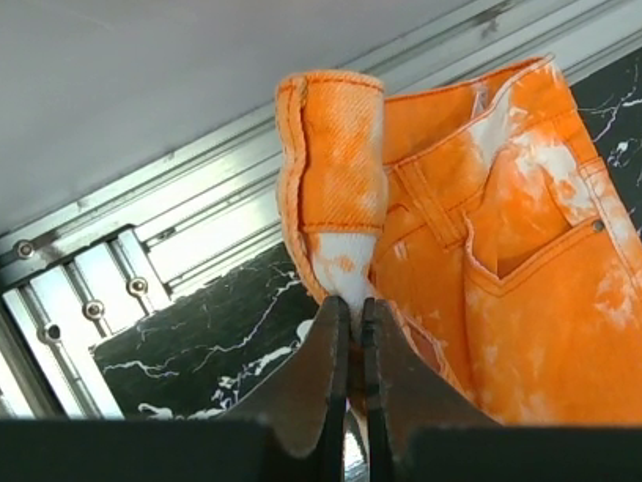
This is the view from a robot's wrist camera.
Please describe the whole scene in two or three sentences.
A gripper is pinching part of an orange and white denim garment with a visible pocket. The garment lies on a black surface with white marble-like veins. Silver metal rails run along the edge of the surface, with a bolted metal piece on the left and a plain grey area beyond.
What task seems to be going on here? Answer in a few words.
Handling or folding a garment.
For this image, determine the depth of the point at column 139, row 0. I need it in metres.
0.230 meters
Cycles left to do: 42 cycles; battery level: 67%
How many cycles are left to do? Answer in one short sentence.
There are 42 cycles left to do.
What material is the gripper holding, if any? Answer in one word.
Denim
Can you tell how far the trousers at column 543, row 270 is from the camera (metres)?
0.350 meters
